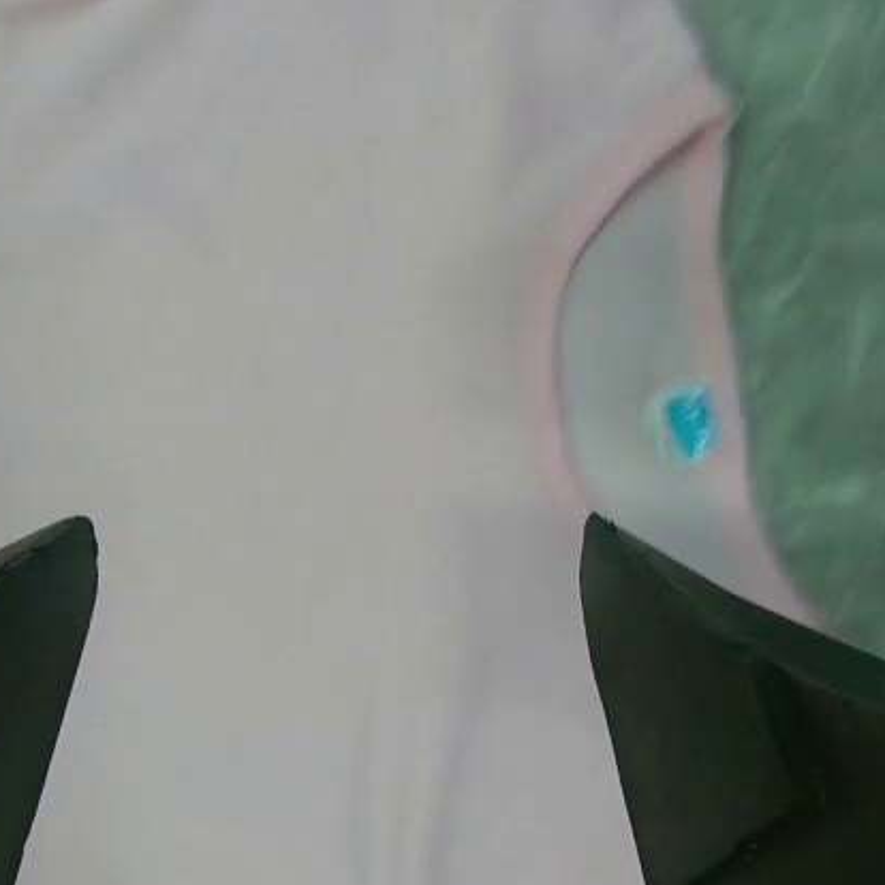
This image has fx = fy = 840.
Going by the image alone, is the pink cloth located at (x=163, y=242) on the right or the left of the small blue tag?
Left

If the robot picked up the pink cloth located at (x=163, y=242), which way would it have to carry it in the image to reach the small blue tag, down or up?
Down

